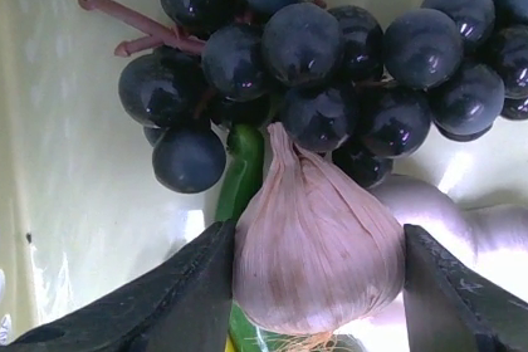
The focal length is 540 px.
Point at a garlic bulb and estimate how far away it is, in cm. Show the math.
Pixel: (317, 235)
Edge pixels: (241, 216), (403, 268)
Span in the image = √((403 - 241)² + (268 - 216)²) = 170 px
True span ≈ 4.2 cm
Distance = focal length · true span / span in the image = 540 · 4.2 / 170 = 13.3 cm
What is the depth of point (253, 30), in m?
0.123
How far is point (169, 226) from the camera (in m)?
0.176
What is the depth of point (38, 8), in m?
0.146
